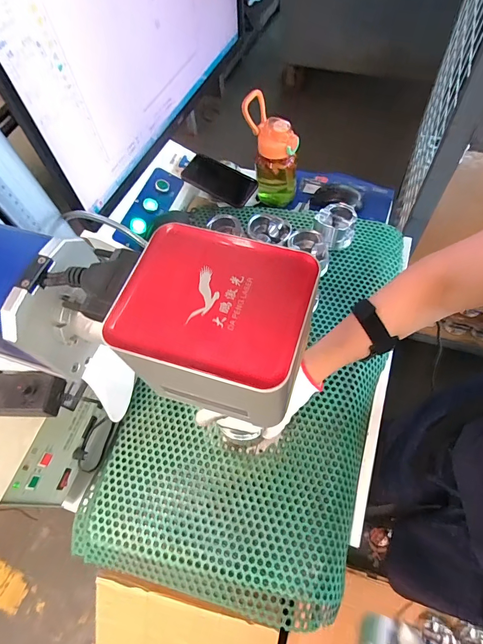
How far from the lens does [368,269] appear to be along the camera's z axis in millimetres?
686

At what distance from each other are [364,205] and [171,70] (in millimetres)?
460

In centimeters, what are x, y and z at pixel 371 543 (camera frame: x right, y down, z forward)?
(39.8, 67.3, 100.4)

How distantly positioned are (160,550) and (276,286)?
0.44m

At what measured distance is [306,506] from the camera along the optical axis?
1.588 ft

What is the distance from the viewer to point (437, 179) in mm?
740

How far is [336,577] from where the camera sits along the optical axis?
454 mm

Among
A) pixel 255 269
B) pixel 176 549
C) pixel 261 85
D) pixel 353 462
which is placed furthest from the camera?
pixel 261 85

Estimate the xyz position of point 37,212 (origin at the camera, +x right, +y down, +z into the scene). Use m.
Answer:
(-0.232, -0.124, 0.432)

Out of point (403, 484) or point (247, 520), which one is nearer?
point (247, 520)

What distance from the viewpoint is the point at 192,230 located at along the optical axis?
0.25 metres

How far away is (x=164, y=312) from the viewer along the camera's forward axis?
22.5cm

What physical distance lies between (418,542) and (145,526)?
497 mm

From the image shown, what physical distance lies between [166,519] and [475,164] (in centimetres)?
151.6

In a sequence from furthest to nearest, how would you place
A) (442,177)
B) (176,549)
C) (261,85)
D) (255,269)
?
(261,85)
(442,177)
(176,549)
(255,269)

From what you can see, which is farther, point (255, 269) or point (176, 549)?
point (176, 549)

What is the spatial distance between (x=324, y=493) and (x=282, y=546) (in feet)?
0.30

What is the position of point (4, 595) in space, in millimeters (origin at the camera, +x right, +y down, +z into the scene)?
(-726, 846, 1091)

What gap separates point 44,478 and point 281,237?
0.57m

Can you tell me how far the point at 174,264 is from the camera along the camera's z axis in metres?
0.24

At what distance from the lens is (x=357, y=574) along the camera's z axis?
0.94 meters

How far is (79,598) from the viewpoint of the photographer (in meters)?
1.10

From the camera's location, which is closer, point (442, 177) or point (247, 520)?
point (247, 520)
